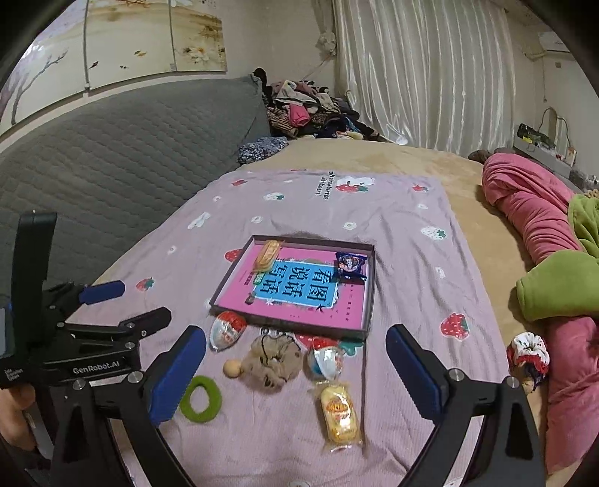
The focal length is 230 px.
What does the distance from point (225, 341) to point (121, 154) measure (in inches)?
30.72

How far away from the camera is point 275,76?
2.020 meters

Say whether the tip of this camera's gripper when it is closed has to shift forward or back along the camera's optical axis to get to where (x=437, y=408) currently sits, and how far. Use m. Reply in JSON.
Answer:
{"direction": "back", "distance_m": 0.073}

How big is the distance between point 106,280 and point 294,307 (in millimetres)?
583

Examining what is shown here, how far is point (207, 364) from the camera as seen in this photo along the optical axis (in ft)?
1.147

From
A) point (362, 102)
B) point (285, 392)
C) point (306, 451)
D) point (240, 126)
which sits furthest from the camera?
point (362, 102)

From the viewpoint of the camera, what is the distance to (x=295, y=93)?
160.7cm

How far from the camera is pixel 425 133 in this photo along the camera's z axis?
194.1 centimetres

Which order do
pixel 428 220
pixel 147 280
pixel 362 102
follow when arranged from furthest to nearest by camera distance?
pixel 362 102 > pixel 428 220 > pixel 147 280

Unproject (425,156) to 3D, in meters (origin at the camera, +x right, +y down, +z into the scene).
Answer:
(0.772, -0.635, 1.128)

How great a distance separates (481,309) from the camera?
35.7cm

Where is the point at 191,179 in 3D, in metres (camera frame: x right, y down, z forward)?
(-0.497, -0.388, 0.954)

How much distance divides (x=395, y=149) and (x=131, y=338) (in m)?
1.539

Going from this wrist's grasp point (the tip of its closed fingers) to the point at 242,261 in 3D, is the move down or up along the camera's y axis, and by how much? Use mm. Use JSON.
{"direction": "up", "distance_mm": 38}

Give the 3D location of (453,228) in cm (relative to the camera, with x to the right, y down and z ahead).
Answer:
(45.2, -9.6, 55.0)

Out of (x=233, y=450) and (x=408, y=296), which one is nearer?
(x=233, y=450)

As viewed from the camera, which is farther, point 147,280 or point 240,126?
point 240,126

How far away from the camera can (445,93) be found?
62.01 inches

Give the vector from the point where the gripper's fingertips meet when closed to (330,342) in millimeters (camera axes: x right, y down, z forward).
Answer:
(48, 83, 197)

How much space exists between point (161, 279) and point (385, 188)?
77.8 cm

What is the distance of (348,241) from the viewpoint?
20.49 inches

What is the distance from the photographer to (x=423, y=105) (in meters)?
1.750

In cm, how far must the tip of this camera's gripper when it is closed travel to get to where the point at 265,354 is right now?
21.0

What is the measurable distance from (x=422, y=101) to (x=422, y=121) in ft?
0.783

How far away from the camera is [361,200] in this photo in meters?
0.704

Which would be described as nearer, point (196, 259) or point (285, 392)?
point (285, 392)

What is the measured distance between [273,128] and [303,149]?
50.9 centimetres
